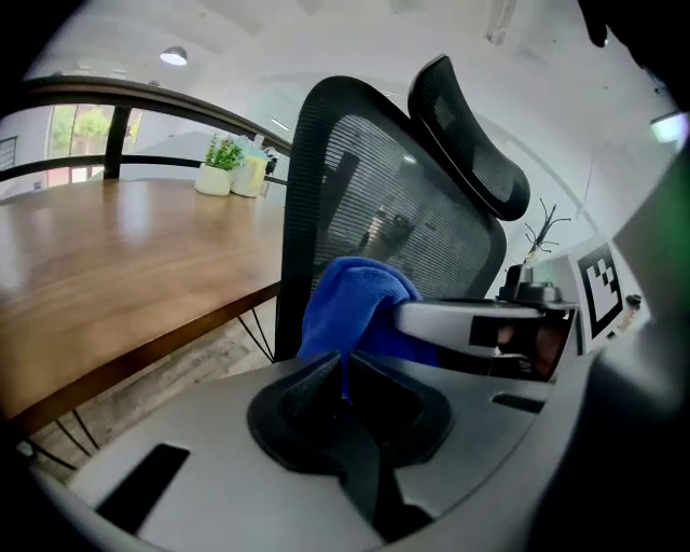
**Which is the more distant of the surface at 438,214 and the surface at 216,207? Use a full sentence.**
Between the surface at 438,214 and the surface at 216,207, the one lying at greater depth is the surface at 216,207.

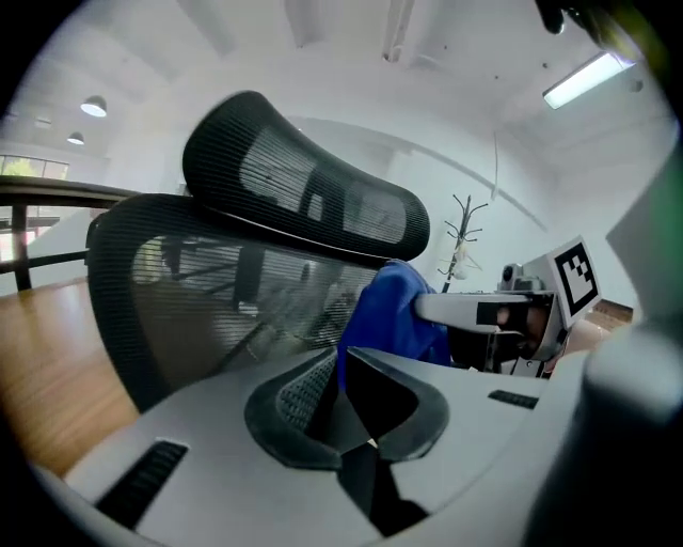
**Which is the more distant of the surface at 287,254 and the cloth at 391,316? Use a full sentence.**
Between the surface at 287,254 and the cloth at 391,316, the one lying at greater depth is the surface at 287,254.

